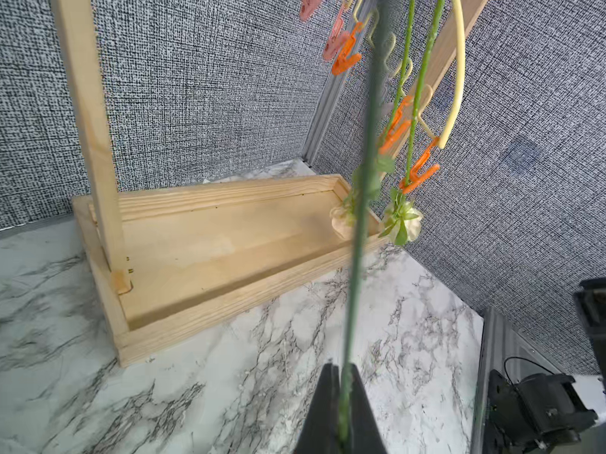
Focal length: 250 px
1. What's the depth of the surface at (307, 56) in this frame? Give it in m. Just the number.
0.614
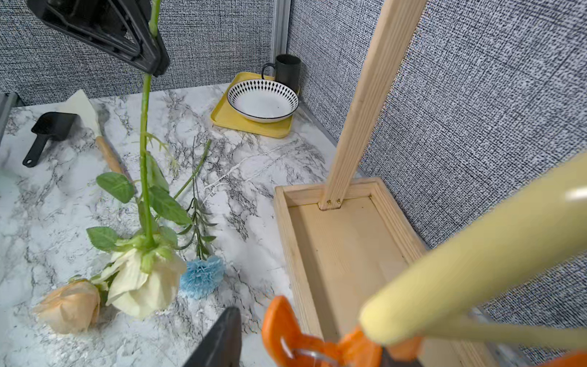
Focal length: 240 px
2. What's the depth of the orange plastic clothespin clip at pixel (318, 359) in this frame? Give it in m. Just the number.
0.085
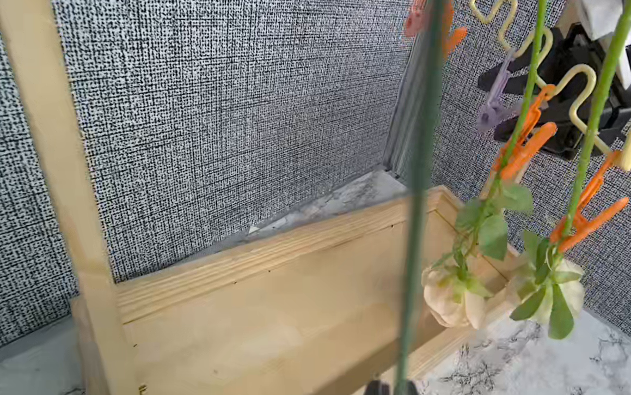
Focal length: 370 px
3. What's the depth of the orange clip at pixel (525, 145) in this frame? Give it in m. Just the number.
0.279
